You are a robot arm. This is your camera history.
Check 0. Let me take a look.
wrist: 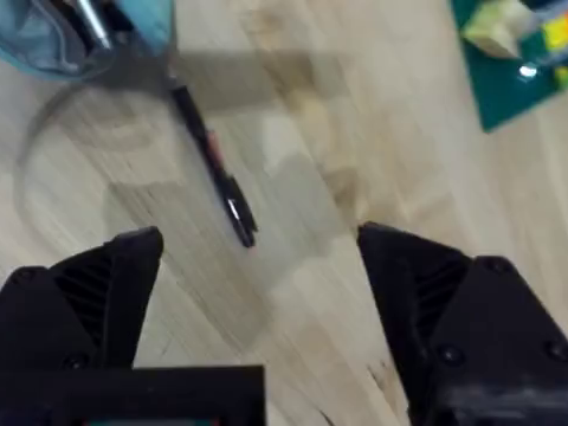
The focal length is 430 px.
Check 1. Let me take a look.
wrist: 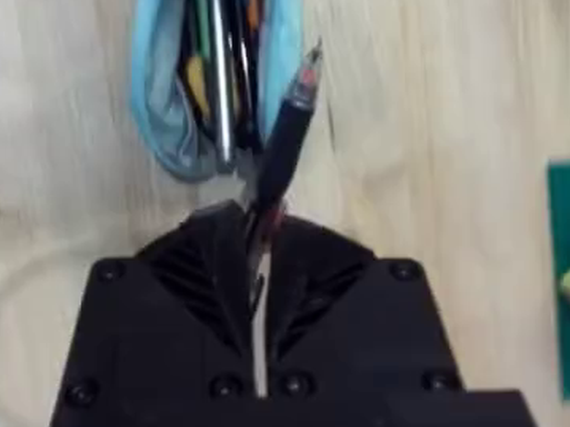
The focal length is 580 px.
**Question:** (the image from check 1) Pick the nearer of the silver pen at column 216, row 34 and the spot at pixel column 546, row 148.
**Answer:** The closer one is the silver pen at column 216, row 34.

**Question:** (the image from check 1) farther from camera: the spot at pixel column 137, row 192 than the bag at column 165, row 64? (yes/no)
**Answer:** yes

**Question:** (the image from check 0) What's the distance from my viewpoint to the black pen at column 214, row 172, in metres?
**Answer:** Around 0.306 meters.

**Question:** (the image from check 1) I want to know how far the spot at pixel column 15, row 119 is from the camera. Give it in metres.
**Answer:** The depth is 0.334 meters.

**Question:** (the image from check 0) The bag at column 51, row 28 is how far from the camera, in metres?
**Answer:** It's about 0.209 meters away.

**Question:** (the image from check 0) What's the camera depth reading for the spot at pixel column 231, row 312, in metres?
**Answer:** The depth is 0.353 meters.

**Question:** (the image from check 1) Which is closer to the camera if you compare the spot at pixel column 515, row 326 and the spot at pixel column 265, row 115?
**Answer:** The spot at pixel column 265, row 115 is closer.

